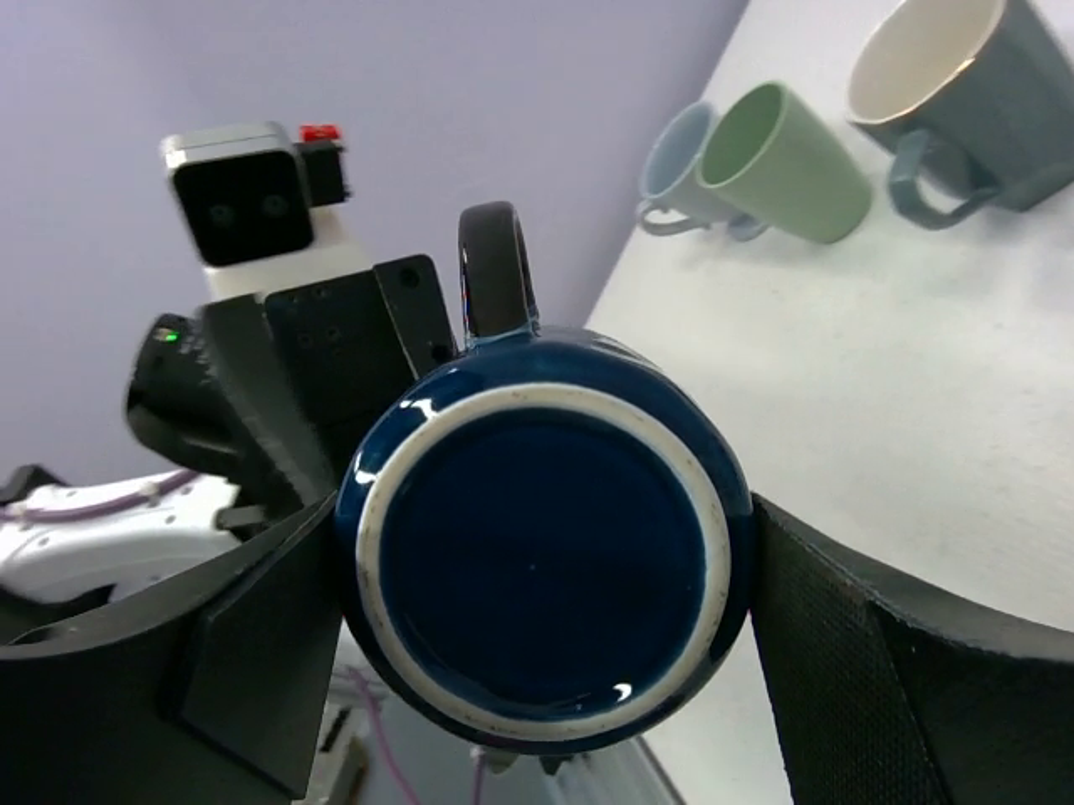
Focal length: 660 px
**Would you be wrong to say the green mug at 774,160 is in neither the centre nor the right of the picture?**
Yes.

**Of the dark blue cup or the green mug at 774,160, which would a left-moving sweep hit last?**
The dark blue cup.

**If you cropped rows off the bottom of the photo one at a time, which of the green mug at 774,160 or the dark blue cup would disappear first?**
The dark blue cup.

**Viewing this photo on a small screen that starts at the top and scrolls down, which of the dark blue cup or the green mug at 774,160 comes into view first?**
The green mug.

